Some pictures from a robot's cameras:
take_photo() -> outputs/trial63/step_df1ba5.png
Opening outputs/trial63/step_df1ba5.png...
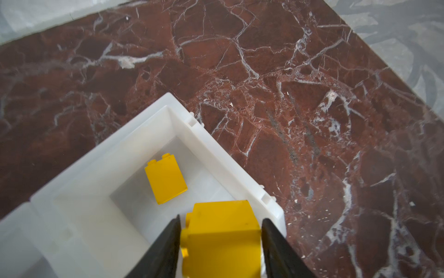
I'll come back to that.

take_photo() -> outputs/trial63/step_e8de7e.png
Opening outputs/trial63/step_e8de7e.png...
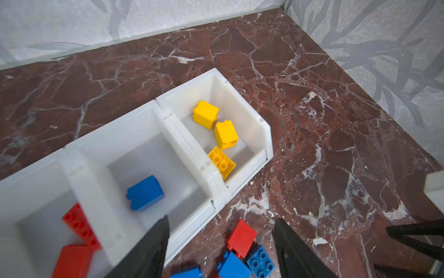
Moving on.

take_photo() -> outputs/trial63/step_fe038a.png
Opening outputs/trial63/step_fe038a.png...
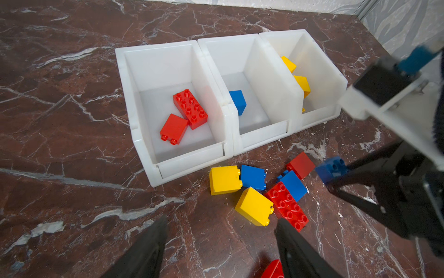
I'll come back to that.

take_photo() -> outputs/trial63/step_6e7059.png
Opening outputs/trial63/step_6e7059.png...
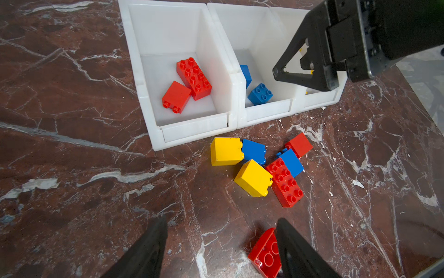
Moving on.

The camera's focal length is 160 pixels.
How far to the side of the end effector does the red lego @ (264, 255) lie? Right: 5.5 cm
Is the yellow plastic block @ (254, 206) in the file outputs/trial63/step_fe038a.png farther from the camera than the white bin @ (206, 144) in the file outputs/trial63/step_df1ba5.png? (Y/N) Y
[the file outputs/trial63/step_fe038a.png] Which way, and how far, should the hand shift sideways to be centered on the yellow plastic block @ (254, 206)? Right: 4.7 cm
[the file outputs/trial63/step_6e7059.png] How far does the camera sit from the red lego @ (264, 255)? ~19.4 cm
